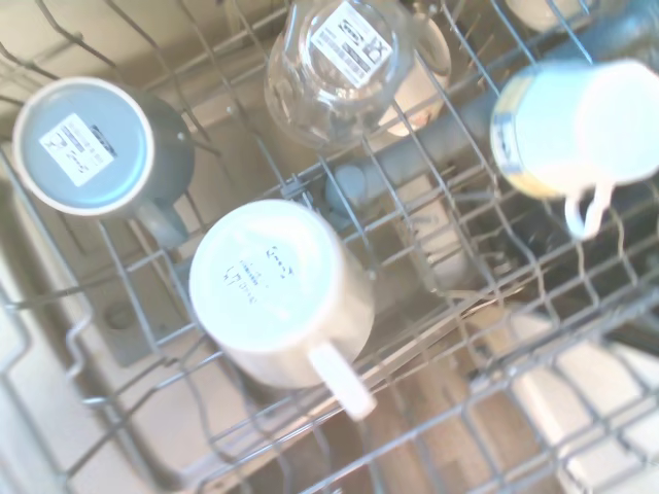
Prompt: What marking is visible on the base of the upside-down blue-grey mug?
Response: There is a white rectangular label with dark print on it.

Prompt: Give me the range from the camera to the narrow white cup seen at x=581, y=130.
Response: 32.0 centimeters.

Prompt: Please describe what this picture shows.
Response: The picture shows several upside-down mugs and a clear glass item with a label on its base, arranged in a wire dishwasher rack.

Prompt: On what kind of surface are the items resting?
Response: A wire dishwasher rack

